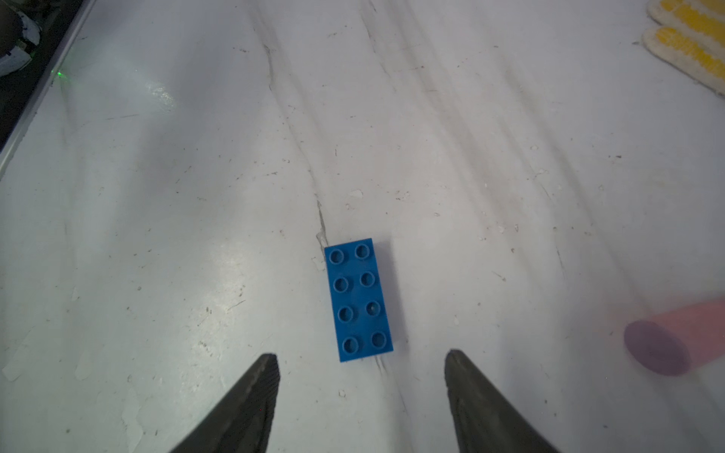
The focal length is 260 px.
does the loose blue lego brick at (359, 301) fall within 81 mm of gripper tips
Yes.
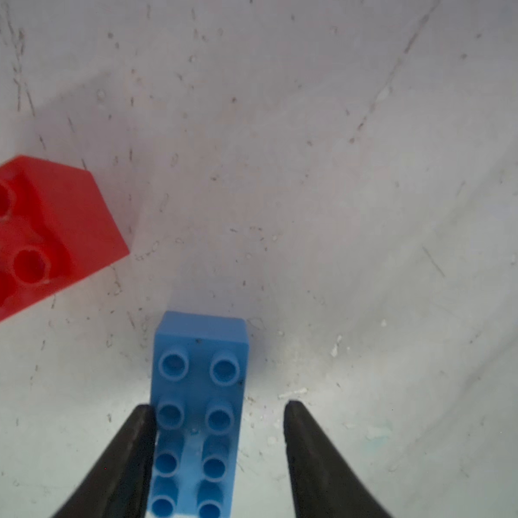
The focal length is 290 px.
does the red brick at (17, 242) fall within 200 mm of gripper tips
Yes.
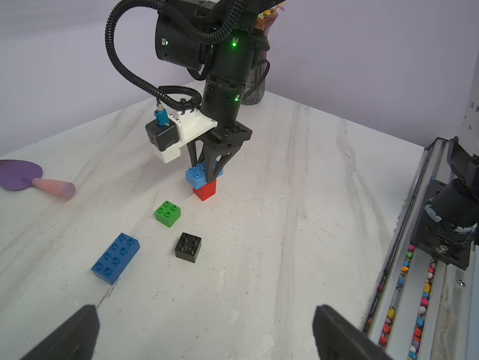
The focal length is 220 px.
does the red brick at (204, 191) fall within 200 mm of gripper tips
No.
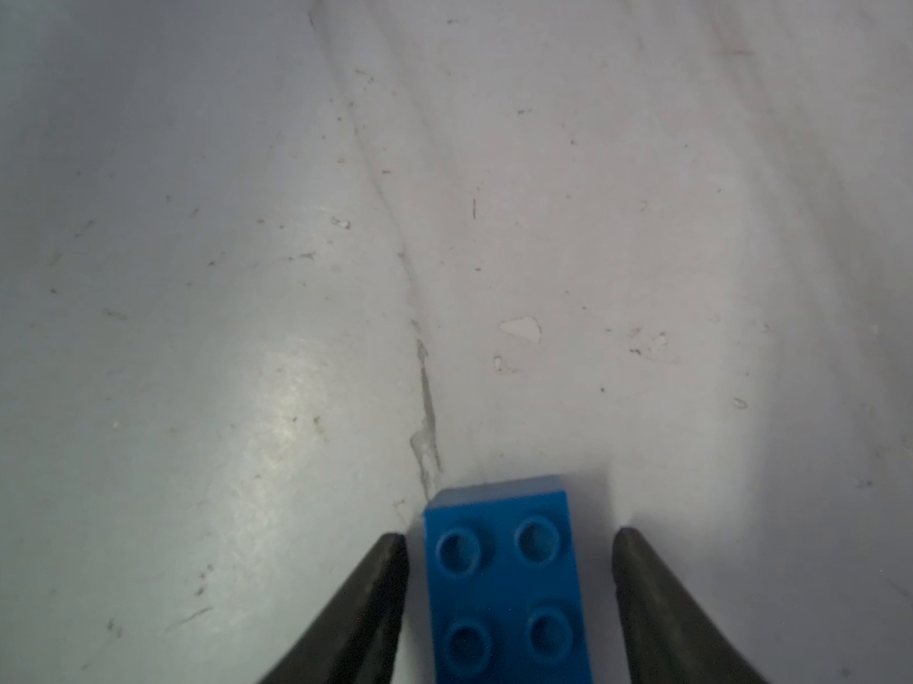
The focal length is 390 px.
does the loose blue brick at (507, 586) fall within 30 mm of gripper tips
Yes.
